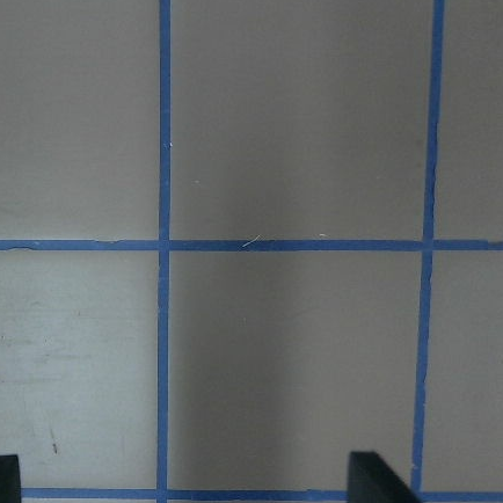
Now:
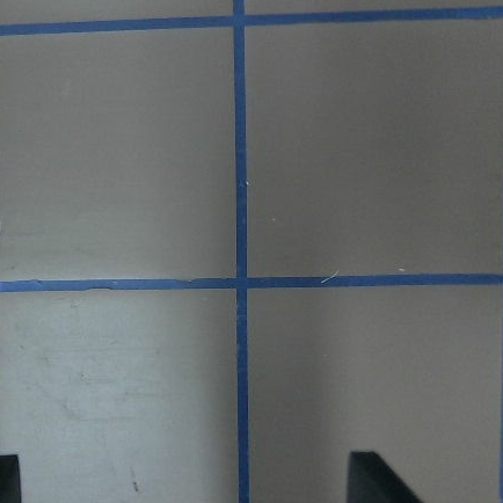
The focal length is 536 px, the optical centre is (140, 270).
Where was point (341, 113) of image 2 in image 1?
[265, 75]
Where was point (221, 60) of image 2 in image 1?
[147, 18]
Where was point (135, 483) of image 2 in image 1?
[54, 445]
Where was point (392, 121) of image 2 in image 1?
[316, 84]
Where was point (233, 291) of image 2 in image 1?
[155, 253]
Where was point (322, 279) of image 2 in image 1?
[244, 243]
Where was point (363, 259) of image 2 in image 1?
[284, 223]
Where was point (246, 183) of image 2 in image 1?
[169, 144]
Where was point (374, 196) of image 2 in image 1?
[297, 160]
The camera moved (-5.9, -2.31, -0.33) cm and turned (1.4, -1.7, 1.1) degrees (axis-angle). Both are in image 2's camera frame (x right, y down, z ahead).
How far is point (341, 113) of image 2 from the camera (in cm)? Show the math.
Match in image 1: (265, 75)
Lens distortion: small
Corrected for the turn = (265, 75) rotated by (-1.4, 1.7, -1.1) degrees = (277, 86)
Shift in x = 277 − 341 = -64 px
Pixels from centre = 277 − 140 = 137 px
Depth = (focal length × move right − pixels from centre × move ahead) ÷ shift = (536 × (-5.9) − 137 × (-0.33)) ÷ (-64) = (-3162.4 − (-45.21)) ÷ (-64) = -3117.19 ÷ (-64) = 48.7 cm
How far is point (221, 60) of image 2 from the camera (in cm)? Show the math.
Match in image 1: (147, 18)
Lens distortion: small
Corrected for the turn = (147, 18) rotated by (-1.4, 1.7, -1.1) degrees = (158, 33)
Shift in x = 158 − 221 = -63 px
Pixels from centre = 158 − 140 = 18 px
Depth = (focal length × move right − pixels from centre × move ahead) ÷ shift = (536 × (-5.9) − 18 × (-0.33)) ÷ (-63) = (-3162.4 − (-5.94)) ÷ (-63) = -3156.46 ÷ (-63) = 50.1 cm
